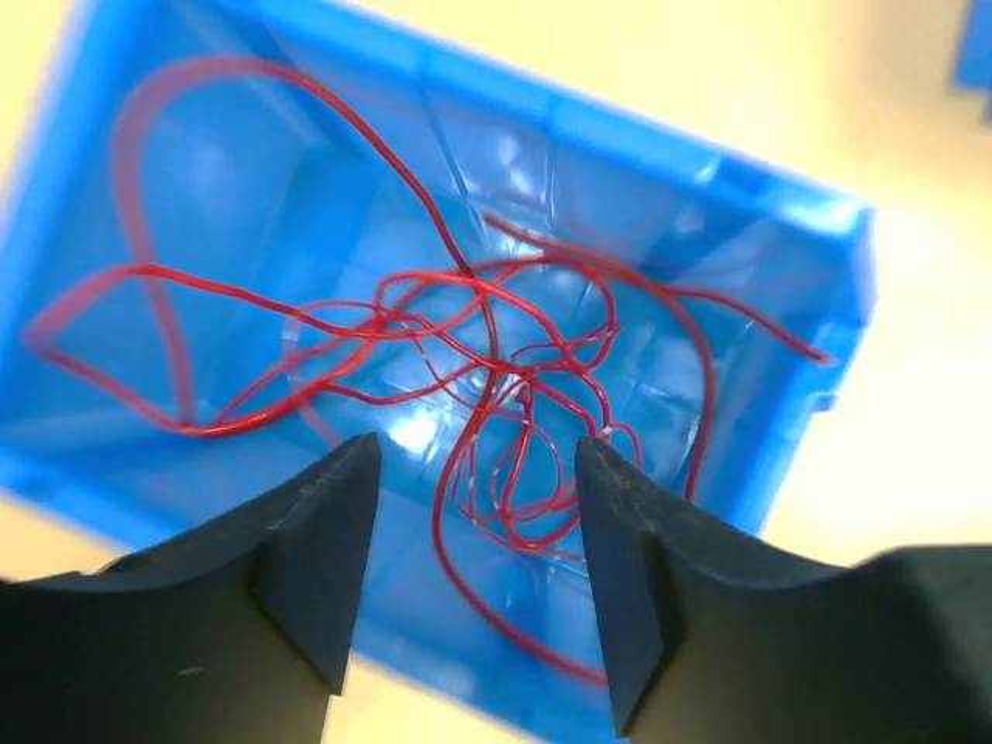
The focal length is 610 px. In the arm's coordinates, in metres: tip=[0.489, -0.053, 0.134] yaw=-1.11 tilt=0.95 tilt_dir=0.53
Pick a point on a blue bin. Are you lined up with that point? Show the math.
Blue bin: at (270, 202)
Where the gripper would land if lowered vertically: (512, 432)
Gap right in the image ≈ -0.096 m
Gap up in the image ≈ 0.095 m
Image right, in the arm's axes = (cos(yaw), sin(yaw)) = (cos(-1.11), sin(-1.11)) = (0.445, -0.896)
Image up, in the arm's axes = (-sin(yaw), cos(yaw)) = (0.896, 0.445)
Move = gap right * image right + gap up * image up = -0.096 * (0.445, -0.896) + 0.095 * (0.896, 0.445) = (0.042, 0.128) m
Target = tip + move = (0.489, -0.053) + (0.042, 0.128) = (0.531, 0.075) m
Distance to move = sqrt(0.042^2 + 0.128^2) = 0.135 m
Lined up (within 0.02 m)? 0.135 >= 0.02, so no
